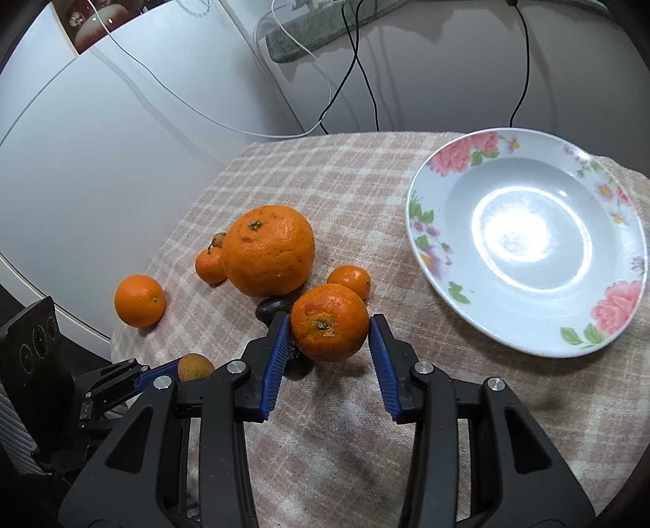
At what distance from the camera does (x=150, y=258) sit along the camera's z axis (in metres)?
0.366

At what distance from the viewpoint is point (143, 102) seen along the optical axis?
0.899 feet

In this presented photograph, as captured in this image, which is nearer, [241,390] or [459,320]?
[241,390]

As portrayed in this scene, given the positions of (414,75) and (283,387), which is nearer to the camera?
(283,387)

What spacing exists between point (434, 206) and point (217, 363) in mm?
200

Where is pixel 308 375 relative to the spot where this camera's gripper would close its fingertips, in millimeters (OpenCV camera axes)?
(-12, 38, 14)

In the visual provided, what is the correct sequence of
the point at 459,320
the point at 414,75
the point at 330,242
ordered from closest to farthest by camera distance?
1. the point at 459,320
2. the point at 330,242
3. the point at 414,75

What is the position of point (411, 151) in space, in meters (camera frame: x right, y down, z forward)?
(0.088, -0.109, 0.235)

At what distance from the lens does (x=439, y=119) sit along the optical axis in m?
0.361

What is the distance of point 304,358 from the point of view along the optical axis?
0.151 m

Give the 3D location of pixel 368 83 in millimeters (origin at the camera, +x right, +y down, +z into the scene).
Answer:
(75, -316, 373)

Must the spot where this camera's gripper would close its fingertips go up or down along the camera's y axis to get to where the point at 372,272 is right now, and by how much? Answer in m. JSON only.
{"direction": "up", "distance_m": 0.025}

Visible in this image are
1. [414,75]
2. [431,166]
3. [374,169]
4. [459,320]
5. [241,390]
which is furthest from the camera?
[414,75]

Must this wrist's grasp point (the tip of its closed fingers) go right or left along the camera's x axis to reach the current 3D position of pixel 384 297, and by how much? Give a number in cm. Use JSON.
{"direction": "right", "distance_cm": 3.6}

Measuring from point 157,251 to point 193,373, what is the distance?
1.106ft

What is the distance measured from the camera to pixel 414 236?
13.4cm

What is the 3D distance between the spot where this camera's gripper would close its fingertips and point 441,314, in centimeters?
6.7

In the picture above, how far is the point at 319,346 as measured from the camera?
0.349 ft

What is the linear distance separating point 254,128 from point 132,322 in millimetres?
436

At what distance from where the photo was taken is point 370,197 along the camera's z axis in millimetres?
219

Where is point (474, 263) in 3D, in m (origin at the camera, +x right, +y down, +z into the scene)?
(0.089, 0.004, 0.132)

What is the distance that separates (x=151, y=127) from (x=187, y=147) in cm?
8.2

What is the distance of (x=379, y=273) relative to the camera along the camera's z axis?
0.560 ft

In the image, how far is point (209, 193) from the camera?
1.293 feet

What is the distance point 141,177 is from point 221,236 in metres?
0.238

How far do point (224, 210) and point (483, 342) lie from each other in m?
0.336
